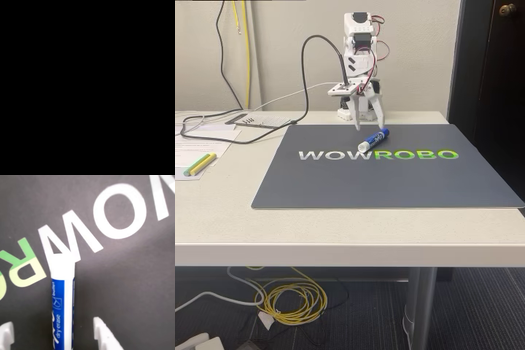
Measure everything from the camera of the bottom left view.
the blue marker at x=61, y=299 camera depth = 3.7 in
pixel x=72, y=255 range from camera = 4.2 in
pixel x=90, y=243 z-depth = 4.1 in
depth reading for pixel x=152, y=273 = 4.1 in
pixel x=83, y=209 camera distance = 4.0 in
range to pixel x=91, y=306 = 4.5 in
